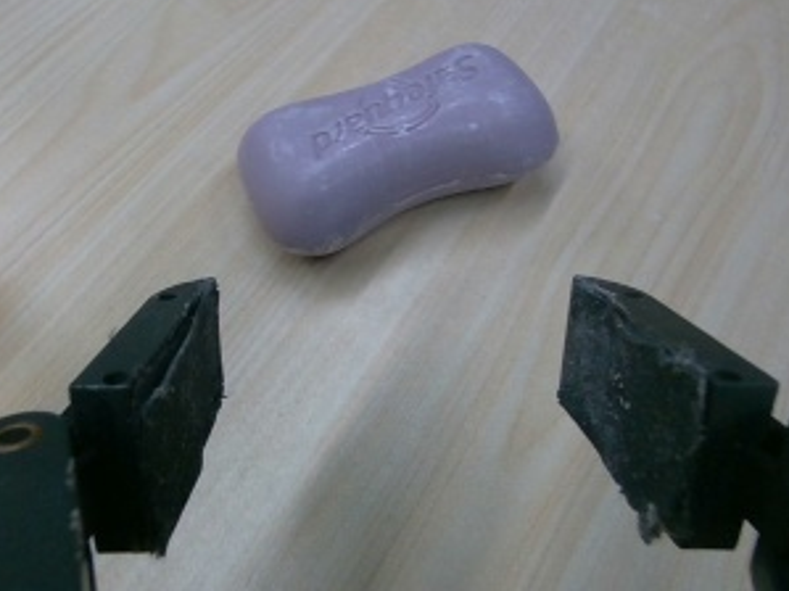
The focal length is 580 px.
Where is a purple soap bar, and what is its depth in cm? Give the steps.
Pixel: (397, 149)
Edge pixels: (253, 201), (537, 89)
Size in the image = √((537 - 253)² + (201 - 89)²) = 305 px
Physical size ≈ 8.8 cm
Distance from the camera = focal length · physical size / size in the image = 580 · 8.8 / 305 = 16.7 cm
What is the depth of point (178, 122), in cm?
20.6
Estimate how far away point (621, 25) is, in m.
0.220
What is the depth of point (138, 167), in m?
0.196
